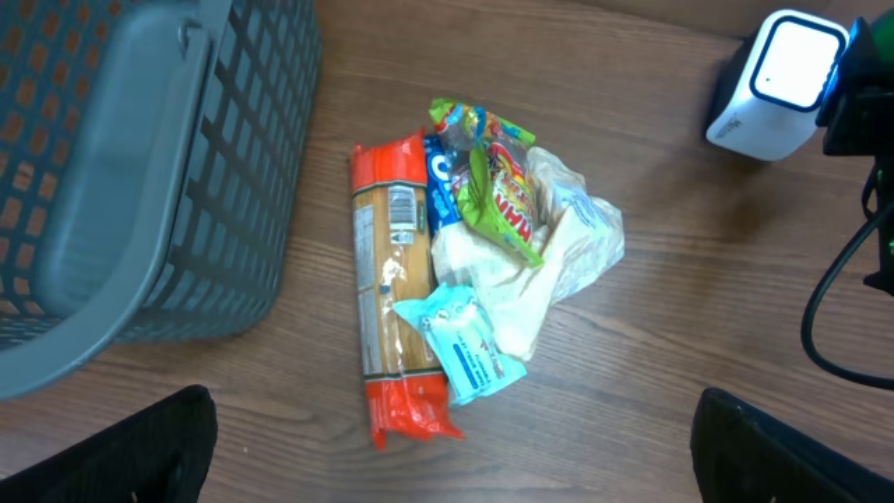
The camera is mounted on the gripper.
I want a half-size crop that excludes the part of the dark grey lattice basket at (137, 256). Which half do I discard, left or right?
left
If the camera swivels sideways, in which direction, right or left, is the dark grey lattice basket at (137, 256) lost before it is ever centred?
right
